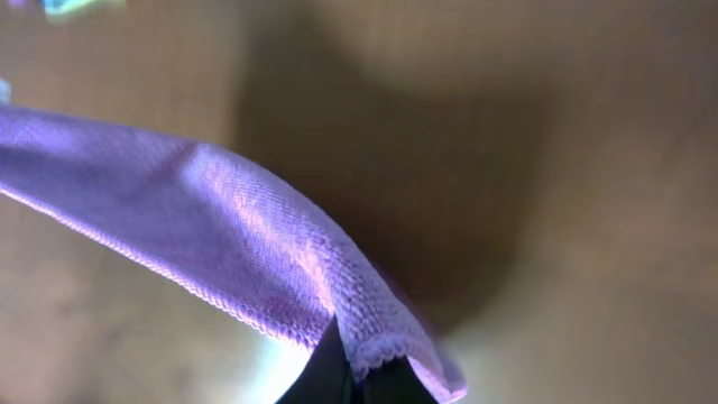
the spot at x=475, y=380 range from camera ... 28.5 cm
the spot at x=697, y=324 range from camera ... 23.7 cm
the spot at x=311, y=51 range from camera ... 34.6 cm
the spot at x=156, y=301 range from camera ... 40.9 cm
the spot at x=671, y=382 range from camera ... 24.1 cm
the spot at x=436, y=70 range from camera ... 30.3 cm
